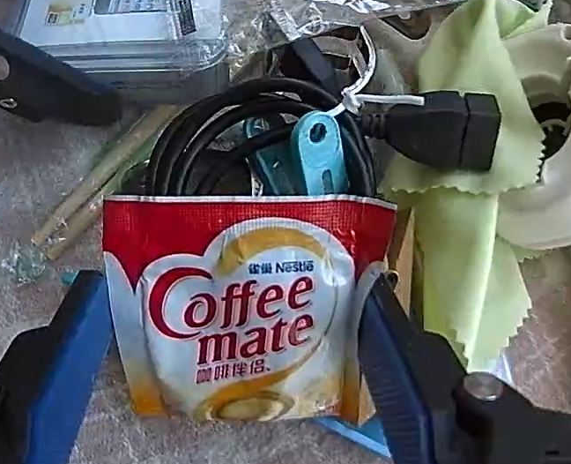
**What's the camera's distance to the surface at (198,340)?**
118 mm

**Depth order question: does the surface at (3,216) come after the surface at (128,324) going away from the camera? Yes or no?**
Yes

**Verify: the surface at (107,169) has smaller depth from the camera than the surface at (441,453). Yes or no?**
No

**i need the depth for the surface at (152,392)**
124 mm

**Give me the depth of the surface at (332,18).**
137 mm

